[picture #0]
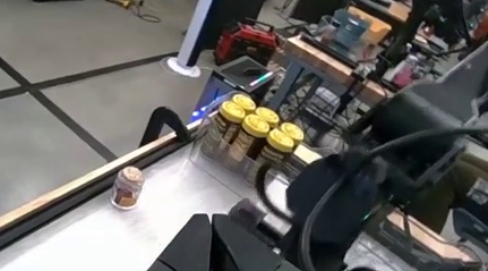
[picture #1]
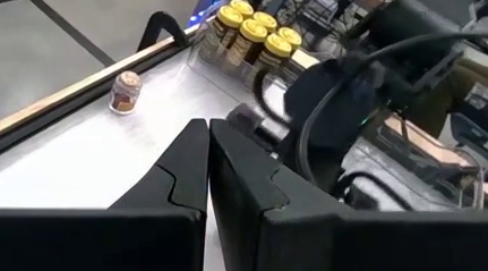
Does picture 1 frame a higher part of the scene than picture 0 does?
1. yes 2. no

2.

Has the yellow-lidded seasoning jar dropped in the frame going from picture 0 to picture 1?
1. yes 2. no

2.

